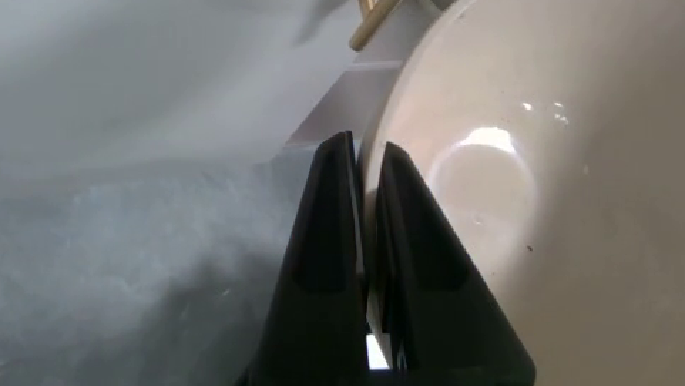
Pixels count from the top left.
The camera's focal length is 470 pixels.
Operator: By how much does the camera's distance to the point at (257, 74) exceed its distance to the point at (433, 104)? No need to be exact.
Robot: about 23 centimetres
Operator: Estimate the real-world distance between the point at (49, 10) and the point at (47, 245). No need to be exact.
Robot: about 56 centimetres
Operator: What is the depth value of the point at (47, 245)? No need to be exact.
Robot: about 68 centimetres
